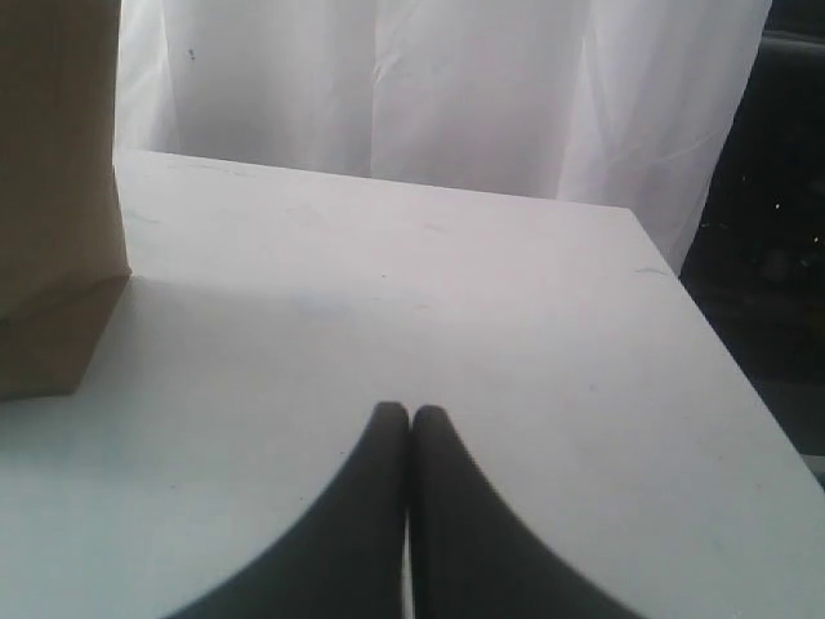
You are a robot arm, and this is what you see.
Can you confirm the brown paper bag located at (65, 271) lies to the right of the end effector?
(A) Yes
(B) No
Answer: (B)
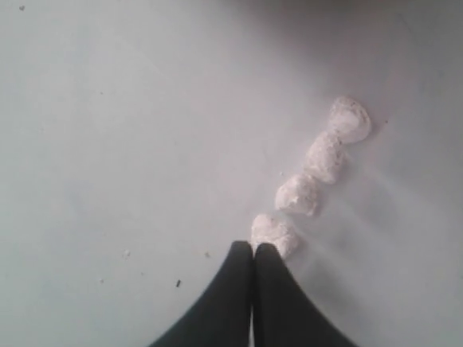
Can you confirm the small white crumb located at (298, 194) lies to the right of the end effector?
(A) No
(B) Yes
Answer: (B)
